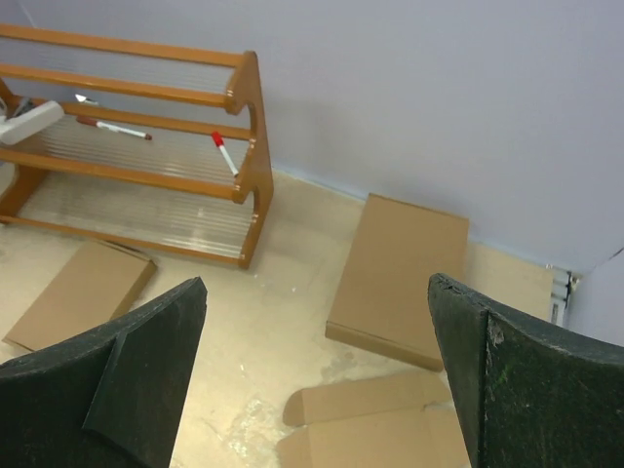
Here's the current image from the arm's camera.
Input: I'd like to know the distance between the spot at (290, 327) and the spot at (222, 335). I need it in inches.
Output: 4.3 in
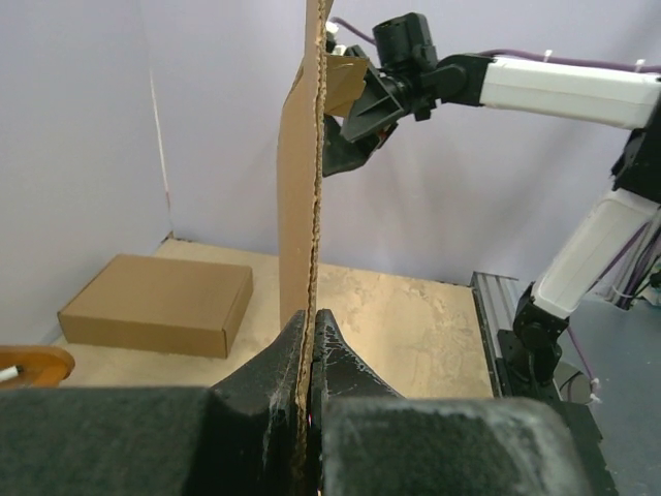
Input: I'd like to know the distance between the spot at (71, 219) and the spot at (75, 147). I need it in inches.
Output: 4.7 in
